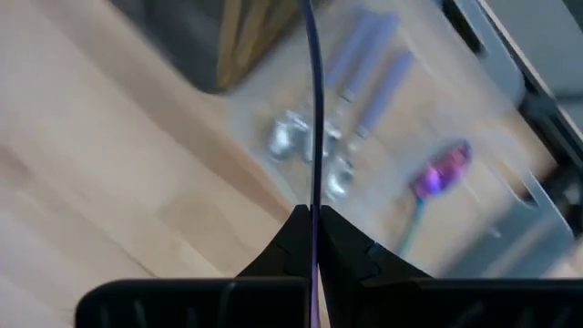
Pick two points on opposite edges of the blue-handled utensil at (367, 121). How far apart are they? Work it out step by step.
Real span: about 15.6 cm
Edge pixels: (329, 198), (401, 55)
Span in the image = sqrt((401 - 329)^2 + (198 - 55)^2) = 160 px
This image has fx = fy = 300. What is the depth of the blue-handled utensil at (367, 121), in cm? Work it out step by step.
Distance = focal length * real span / span in the image = 300 * 15.6 / 160 = 29.2 cm
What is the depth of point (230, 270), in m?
0.294
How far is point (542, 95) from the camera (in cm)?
28.4
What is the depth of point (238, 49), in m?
0.270
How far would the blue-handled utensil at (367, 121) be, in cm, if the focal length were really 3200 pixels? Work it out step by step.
Distance = focal length * real span / span in the image = 3200 * 15.6 / 160 = 312.0 cm
